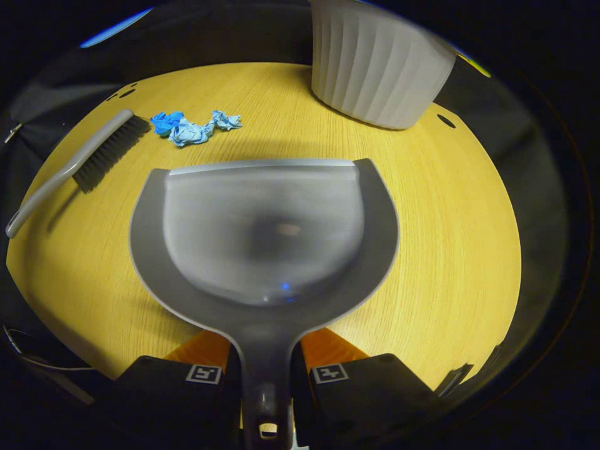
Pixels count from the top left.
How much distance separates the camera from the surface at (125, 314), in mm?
115mm
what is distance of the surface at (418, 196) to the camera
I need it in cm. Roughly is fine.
20cm
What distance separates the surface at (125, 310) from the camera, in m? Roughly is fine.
0.12m
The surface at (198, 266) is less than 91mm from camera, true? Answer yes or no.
no
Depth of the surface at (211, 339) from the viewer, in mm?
93mm
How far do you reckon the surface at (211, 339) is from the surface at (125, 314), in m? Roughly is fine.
0.11m
